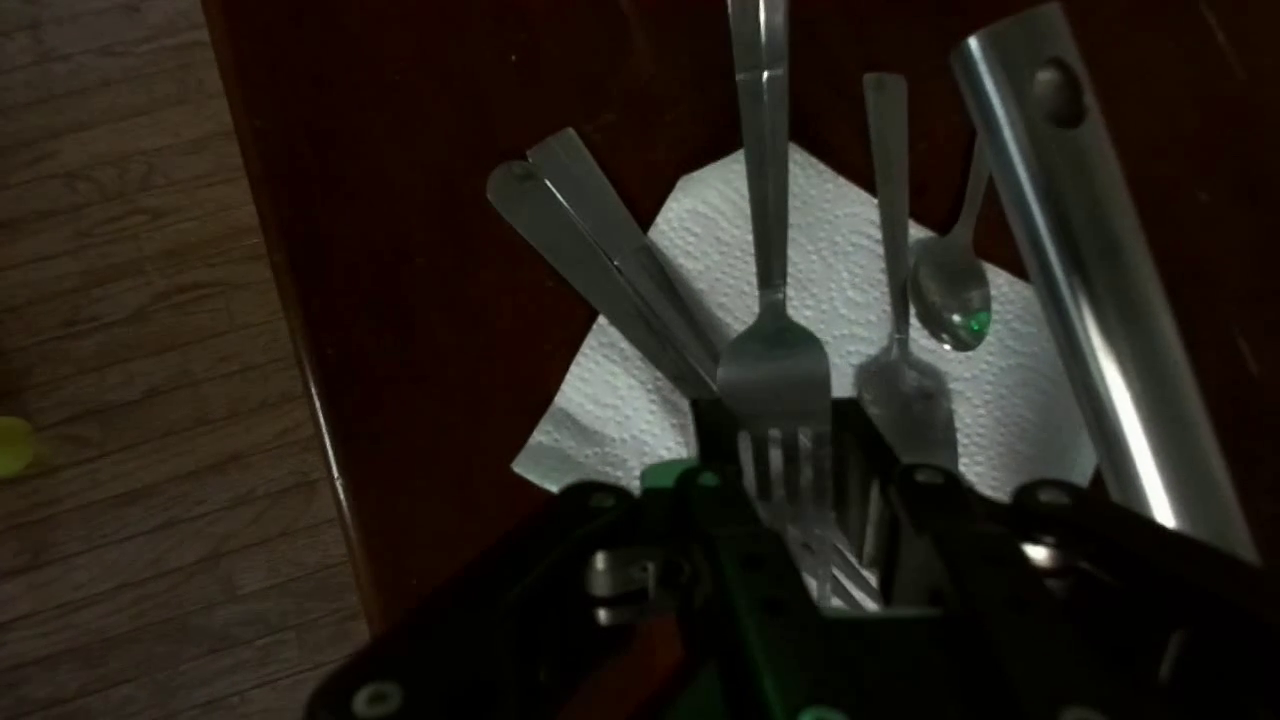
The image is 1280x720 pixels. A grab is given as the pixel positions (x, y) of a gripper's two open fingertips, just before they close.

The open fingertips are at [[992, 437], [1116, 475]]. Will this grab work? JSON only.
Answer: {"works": false, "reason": "misses"}

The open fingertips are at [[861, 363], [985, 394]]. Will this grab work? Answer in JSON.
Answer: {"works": false, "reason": "slips"}

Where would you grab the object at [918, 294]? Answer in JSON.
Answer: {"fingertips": [[882, 317], [995, 348]]}

